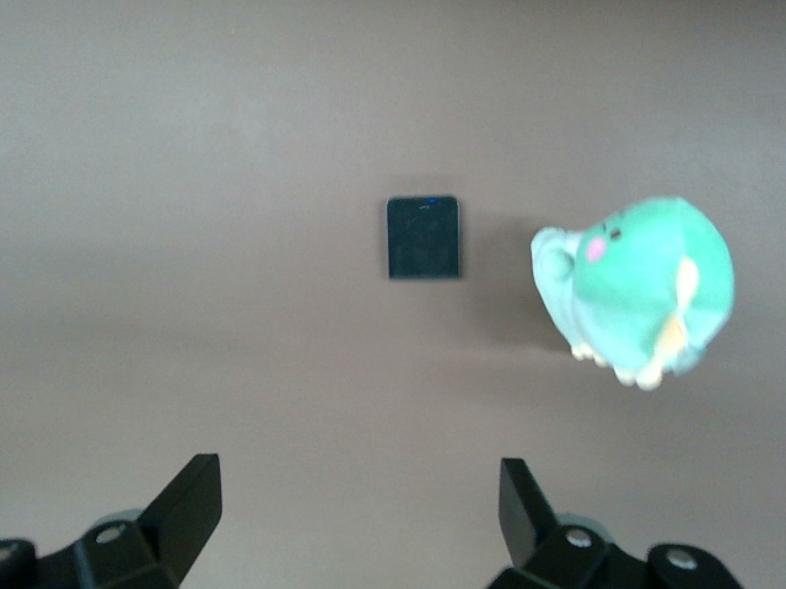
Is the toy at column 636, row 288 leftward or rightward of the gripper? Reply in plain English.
Right, that's it.
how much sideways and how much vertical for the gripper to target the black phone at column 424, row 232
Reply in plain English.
Translate 0.043 m to the right and 0.087 m up.
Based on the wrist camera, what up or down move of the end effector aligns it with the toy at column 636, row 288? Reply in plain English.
I'd say 0.047 m up.
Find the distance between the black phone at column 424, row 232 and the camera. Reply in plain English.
Roughly 0.487 m.
